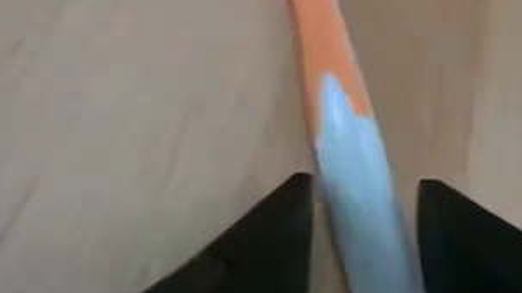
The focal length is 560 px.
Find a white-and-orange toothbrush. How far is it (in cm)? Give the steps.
Position in the image: (370, 231)
Endpoints: (307, 105), (364, 90)
Apparent span = √((364 - 307)² + (105 - 90)²) = 59 px
Actual span ≈ 1.0 cm
Depth = focal length · actual span / apparent span = 560 · 1.0 / 59 = 9.5 cm
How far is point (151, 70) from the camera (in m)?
0.09
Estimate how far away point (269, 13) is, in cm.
9.8
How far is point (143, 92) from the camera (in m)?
0.09
